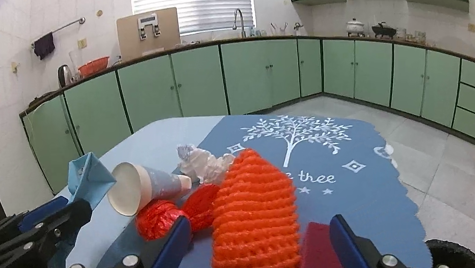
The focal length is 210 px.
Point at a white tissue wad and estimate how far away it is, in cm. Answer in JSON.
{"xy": [202, 164], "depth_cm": 25.7}
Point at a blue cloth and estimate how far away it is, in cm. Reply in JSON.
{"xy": [329, 159], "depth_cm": 29.2}
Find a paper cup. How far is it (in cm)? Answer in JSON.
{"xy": [136, 187], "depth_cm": 16.9}
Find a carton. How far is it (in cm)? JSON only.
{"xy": [88, 173], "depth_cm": 12.0}
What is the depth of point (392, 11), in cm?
162.5
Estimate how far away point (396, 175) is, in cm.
24.1
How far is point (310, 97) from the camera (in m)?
2.445
